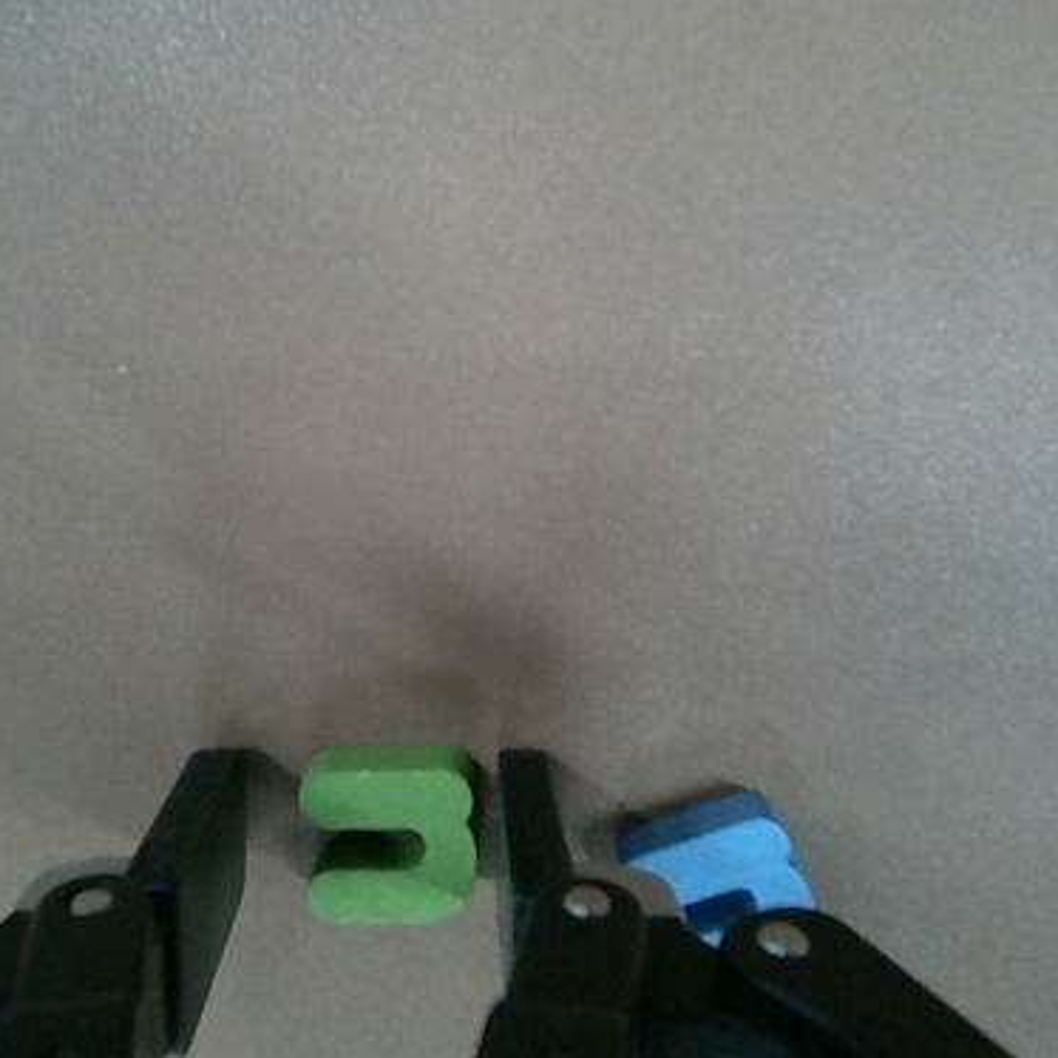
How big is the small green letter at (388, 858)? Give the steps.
Physical size ≈ 2.5 cm
Endpoints: (388, 747), (388, 923)
Size in pixels = 923 − 747 = 176 px
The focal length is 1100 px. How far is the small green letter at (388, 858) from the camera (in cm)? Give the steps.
Distance from the camera = focal length × physical size / size in pixels = 1100 × 2.5 / 176 = 15.6 cm
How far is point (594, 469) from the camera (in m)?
0.144
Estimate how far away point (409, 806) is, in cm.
14.8
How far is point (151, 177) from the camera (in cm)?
14.0
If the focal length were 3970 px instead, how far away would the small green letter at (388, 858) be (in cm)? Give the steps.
Distance from the camera = focal length × physical size / size in pixels = 3970 × 2.5 / 176 = 56.4 cm
